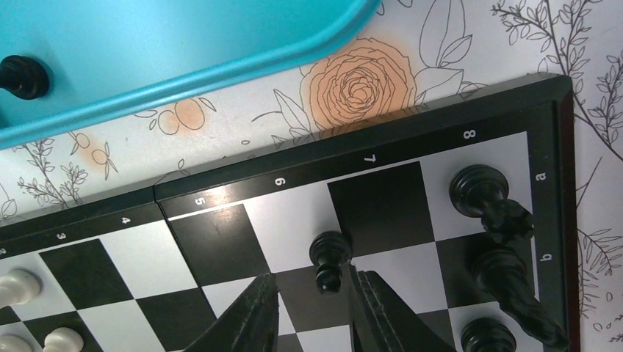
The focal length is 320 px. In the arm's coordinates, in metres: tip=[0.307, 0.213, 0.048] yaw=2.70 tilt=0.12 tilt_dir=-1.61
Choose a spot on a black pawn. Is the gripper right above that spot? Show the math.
Black pawn: at (330, 258)
Going straight down, the gripper lands at: (321, 271)
Error right in the image ≈ 0.003 m
Error up in the image ≈ 0.001 m
Image right, in the arm's axes = (cos(yaw), sin(yaw)) = (cos(2.70), sin(2.70)) = (-0.904, 0.427)
Image up, in the arm's axes = (-sin(yaw), cos(yaw)) = (-0.427, -0.904)
Move = error right × image right + error up × image up = 0.003 × (-0.904, 0.427) + 0.001 × (-0.427, -0.904) = (-0.003, 0.000) m
New position = tip + move = (0.307, 0.213) + (-0.003, 0.000) = (0.304, 0.213) m
Length of the move = √((-0.003)² + 0.000²) = 0.003 m
Lined up (within 0.02 m)? 0.003 < 0.02, so yes
